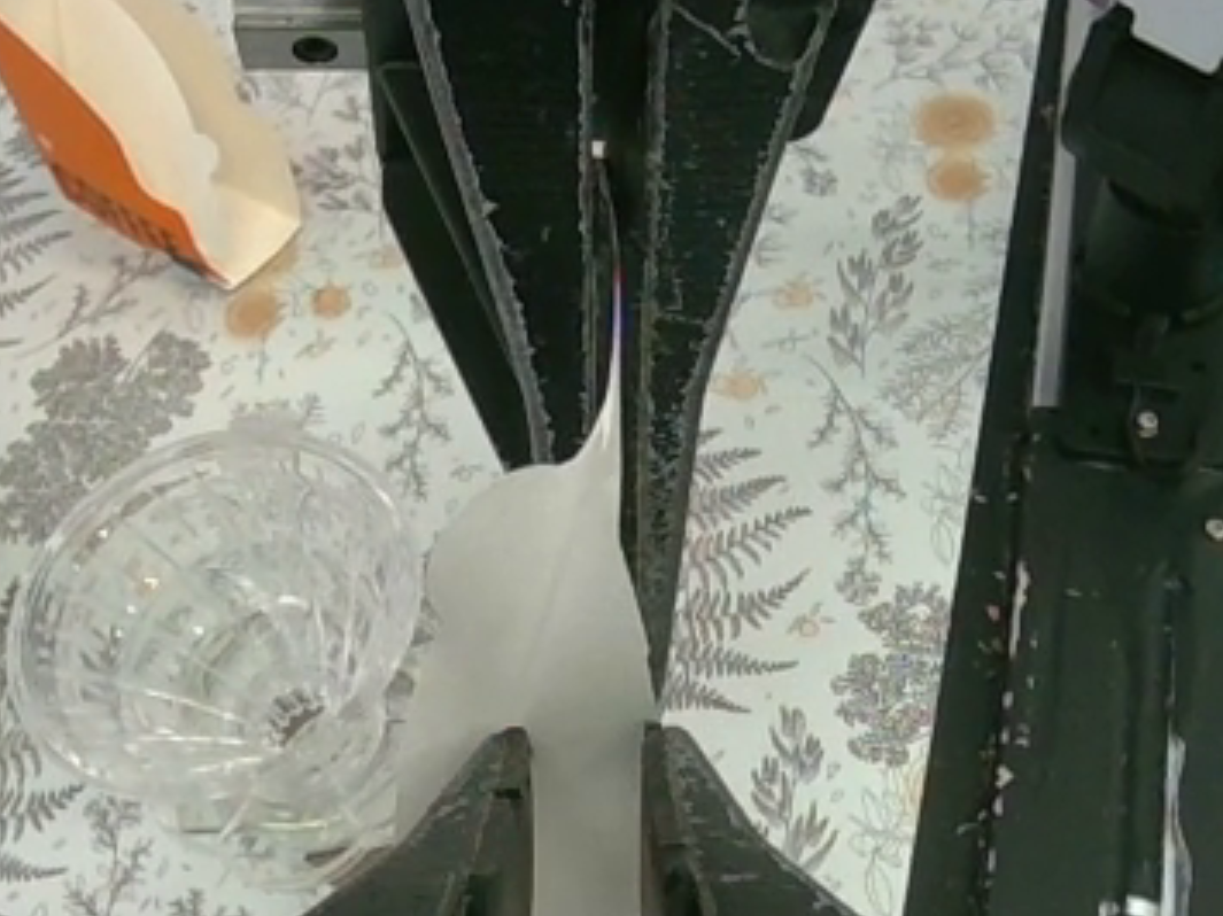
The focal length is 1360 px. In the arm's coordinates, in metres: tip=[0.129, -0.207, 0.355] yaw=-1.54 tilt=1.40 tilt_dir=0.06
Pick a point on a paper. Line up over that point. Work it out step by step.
Paper: at (535, 652)
Where the gripper would land: (592, 796)
Offset right in the image ≈ -0.005 m
Offset up in the image ≈ 0.011 m
Image right, in the arm's axes = (cos(yaw), sin(yaw)) = (cos(-1.54), sin(-1.54)) = (0.031, -1.000)
Image up, in the arm's axes = (-sin(yaw), cos(yaw)) = (1.000, 0.031)
Move = offset right × image right + offset up × image up = -0.005 × (0.031, -1.000) + 0.011 × (1.000, 0.031) = (0.011, 0.005) m
Goal = tip + move = (0.129, -0.207) + (0.011, 0.005) = (0.140, -0.202) m
Length of the move = √(0.011² + 0.005²) = 0.012 m
Lined up already (within 0.02 m)? 0.012 < 0.02, so yes
